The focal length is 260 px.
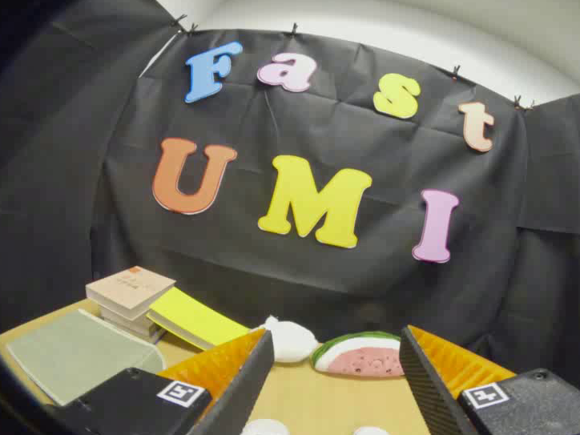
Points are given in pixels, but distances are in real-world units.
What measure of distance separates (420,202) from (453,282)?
39.6 centimetres

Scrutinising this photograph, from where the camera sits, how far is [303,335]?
60.6cm

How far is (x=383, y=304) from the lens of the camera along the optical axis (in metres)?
0.85

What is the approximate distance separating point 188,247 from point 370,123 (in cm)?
86.6

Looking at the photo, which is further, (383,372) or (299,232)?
(299,232)

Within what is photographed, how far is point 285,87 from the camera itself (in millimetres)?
932

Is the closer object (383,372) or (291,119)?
(383,372)

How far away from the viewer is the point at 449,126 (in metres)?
0.90

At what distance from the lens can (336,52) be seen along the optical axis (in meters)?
0.94

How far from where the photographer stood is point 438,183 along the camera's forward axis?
88.0 cm

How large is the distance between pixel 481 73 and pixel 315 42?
92.3cm

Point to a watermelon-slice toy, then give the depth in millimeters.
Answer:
(360, 354), 543 millimeters

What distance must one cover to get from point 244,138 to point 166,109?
0.45 m

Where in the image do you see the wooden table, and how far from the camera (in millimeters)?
[319,404], 409 millimeters

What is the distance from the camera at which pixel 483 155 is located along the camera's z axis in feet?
2.89

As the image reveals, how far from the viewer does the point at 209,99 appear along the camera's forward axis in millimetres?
955

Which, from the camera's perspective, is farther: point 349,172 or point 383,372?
point 349,172

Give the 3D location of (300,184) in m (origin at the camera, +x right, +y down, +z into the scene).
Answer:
(0.033, -0.131, 0.899)

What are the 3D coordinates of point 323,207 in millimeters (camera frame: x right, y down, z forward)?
(114, -38, 888)
